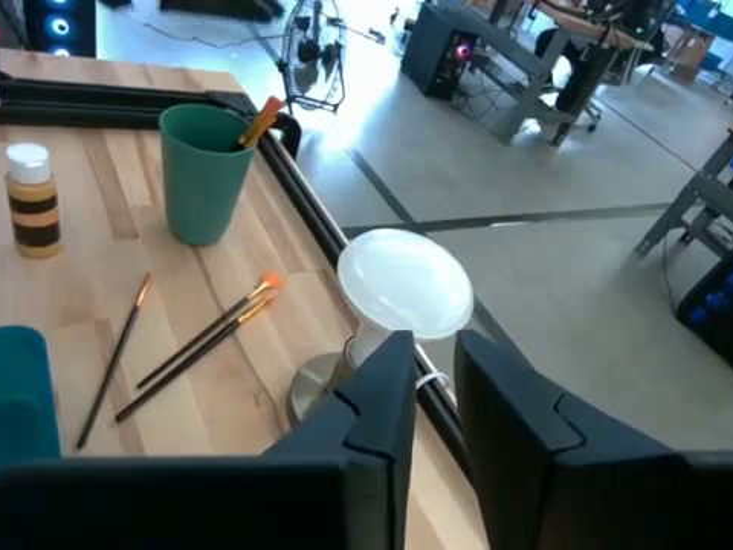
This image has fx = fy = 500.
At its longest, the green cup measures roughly 0.13 m.
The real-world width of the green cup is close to 0.08 m.
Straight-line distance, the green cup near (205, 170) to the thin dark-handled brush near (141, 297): 0.13 m.
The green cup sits 0.45 m from the camera.
